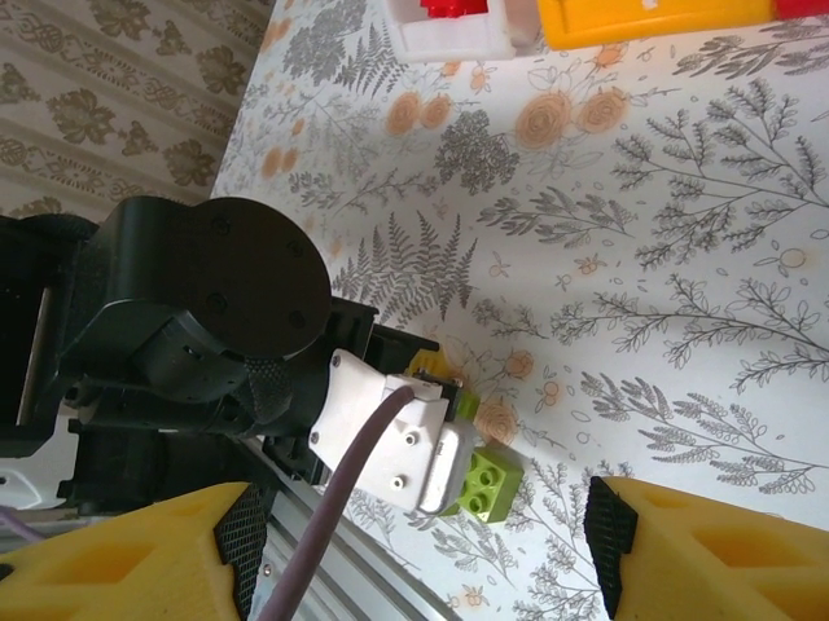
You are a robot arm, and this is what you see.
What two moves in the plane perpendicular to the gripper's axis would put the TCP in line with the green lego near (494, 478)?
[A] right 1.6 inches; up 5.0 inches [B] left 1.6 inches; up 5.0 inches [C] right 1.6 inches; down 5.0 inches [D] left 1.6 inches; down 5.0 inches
[C]
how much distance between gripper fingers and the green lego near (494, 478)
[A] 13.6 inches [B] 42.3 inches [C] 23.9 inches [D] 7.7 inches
[D]
